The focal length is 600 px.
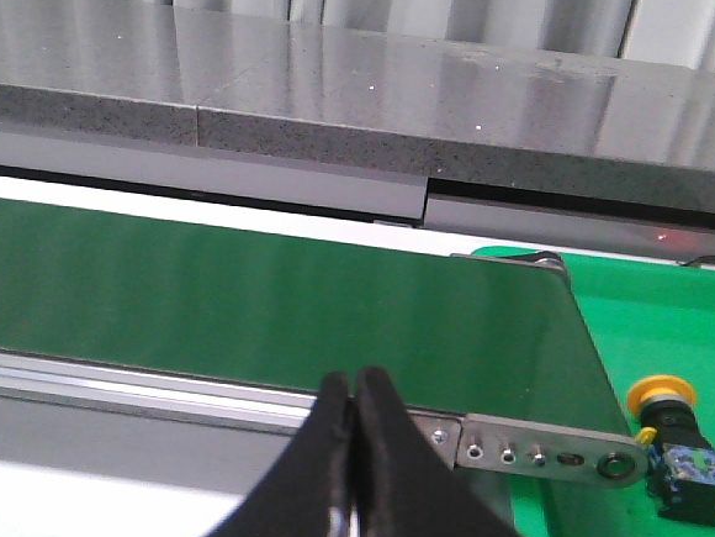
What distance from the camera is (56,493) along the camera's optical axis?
287 mm

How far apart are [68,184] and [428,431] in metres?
0.467

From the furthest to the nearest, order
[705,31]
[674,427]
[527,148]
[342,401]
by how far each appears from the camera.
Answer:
[705,31]
[527,148]
[674,427]
[342,401]

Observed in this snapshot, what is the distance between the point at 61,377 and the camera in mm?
275

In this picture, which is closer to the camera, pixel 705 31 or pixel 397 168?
pixel 397 168

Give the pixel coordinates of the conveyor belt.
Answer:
(271,309)

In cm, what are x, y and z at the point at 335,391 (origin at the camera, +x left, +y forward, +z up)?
(0.4, 10.2, -2.1)

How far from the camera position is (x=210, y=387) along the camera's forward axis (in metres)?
0.272

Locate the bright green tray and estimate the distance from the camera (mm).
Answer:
(692, 327), 451 mm

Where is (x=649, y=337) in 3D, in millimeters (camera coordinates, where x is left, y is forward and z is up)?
(-210, 438, -50)

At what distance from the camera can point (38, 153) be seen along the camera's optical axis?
0.571 metres

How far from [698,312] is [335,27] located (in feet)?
2.280

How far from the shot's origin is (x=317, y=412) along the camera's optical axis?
9.5cm

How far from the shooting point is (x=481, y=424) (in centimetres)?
26.2

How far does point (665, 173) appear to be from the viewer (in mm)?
509

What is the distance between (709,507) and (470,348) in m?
0.135

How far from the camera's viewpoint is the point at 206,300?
321 millimetres

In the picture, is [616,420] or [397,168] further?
[397,168]

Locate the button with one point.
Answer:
(682,445)

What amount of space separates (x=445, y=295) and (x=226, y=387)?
0.137 meters
